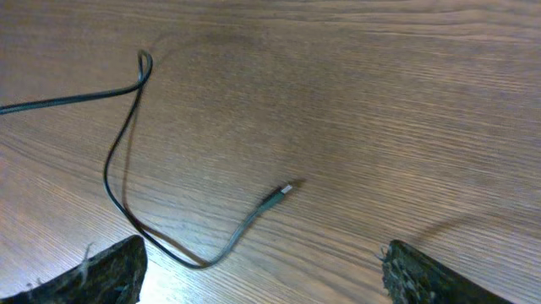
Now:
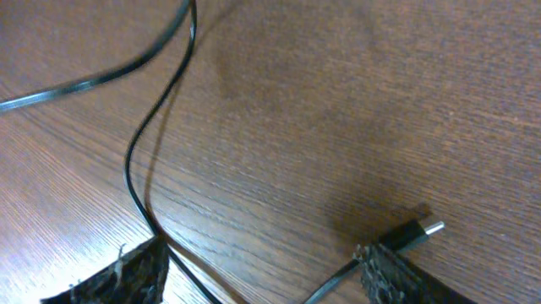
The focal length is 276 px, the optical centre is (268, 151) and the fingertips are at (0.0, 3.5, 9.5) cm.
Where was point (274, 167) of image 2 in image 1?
[202, 166]
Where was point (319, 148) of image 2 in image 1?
[226, 150]
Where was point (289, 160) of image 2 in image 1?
[210, 160]
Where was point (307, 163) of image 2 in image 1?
[220, 160]
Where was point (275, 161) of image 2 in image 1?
[202, 162]
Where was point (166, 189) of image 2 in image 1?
[136, 191]
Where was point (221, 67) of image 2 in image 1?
[162, 101]
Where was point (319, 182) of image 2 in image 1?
[228, 172]
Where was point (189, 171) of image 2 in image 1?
[150, 177]
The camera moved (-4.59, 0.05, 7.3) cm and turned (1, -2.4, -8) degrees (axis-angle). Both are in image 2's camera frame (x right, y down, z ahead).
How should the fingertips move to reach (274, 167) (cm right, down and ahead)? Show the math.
In image 1: (202, 166)
Lens distortion: small
Corrected for the turn = (202, 166) rotated by (-1, 2.4, 8) degrees = (212, 162)
Shift in x = 212 - 274 = -62 px
Pixels from centre = 212 - 268 = -56 px
Depth = (focal length × move right - pixels from centre × move ahead) / shift = (276 × (-4.59) - (-56) × 7.3) / (-62) = (-1266.84 - (-408.8)) / (-62) = -858.04 / (-62) = 13.8 cm
Right of the camera = (x - centre x) × depth / focal length = (274 - 268) × 13.8 / 276 = 0.3 cm
Down from the camera = (y - centre y) × depth / focal length = (167 - 151) × 13.8 / 276 = 0.8 cm
Offset = (right, down, depth) - fingertips = (0.3, 0.8, 13.8) - (0.0, 3.5, 9.5) = (0.3, -2.7, 4.3) cm
Between the fingers? no
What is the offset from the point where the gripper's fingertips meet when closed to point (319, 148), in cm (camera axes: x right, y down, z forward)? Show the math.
In image 1: (226, 150)
Lens distortion: small
Corrected for the turn = (226, 150) rotated by (-1, 2.4, 8) degrees = (238, 150)
Shift in x = 238 - 319 = -81 px
Pixels from centre = 238 - 268 = -30 px
Depth = (focal length × move right - pixels from centre × move ahead) / shift = (276 × (-4.59) - (-30) × 7.3) / (-81) = (-1266.84 - (-219)) / (-81) = -1047.84 / (-81) = 12.9 cm
Right of the camera = (x - centre x) × depth / focal length = (319 - 268) × 12.9 / 276 = 2.4 cm
Down from the camera = (y - centre y) × depth / focal length = (148 - 151) × 12.9 / 276 = -0.1 cm
Offset = (right, down, depth) - fingertips = (2.4, -0.1, 12.9) - (0.0, 3.5, 9.5) = (2.4, -3.6, 3.4) cm
Between the fingers? no
